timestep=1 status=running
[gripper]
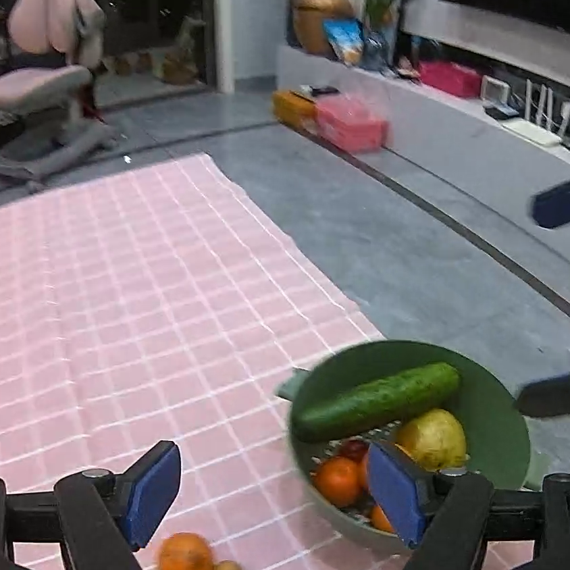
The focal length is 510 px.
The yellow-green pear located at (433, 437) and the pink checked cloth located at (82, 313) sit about 44.3 centimeters from each other.
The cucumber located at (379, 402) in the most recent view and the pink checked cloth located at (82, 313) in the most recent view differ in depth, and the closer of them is the cucumber.
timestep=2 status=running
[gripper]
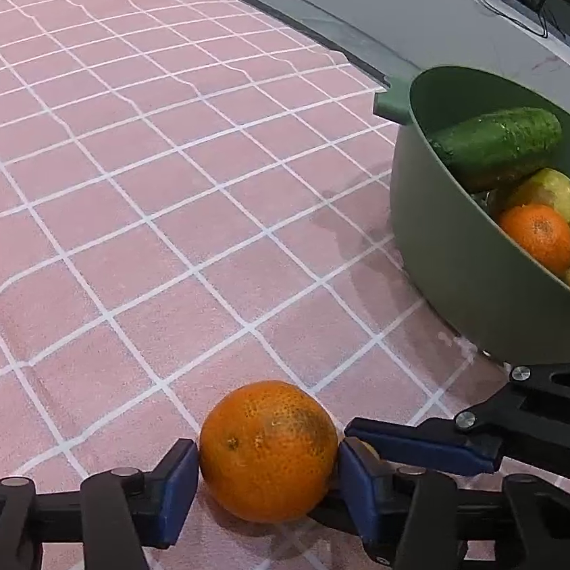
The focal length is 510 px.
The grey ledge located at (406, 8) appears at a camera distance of 129.8 centimeters.
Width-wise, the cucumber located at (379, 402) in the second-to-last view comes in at 3.8 centimeters.
